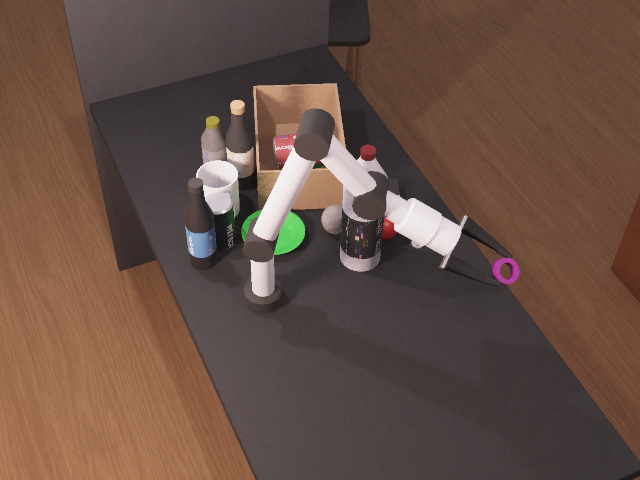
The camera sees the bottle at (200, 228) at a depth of 193 cm.
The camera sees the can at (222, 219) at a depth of 199 cm.
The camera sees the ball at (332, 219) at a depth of 205 cm.
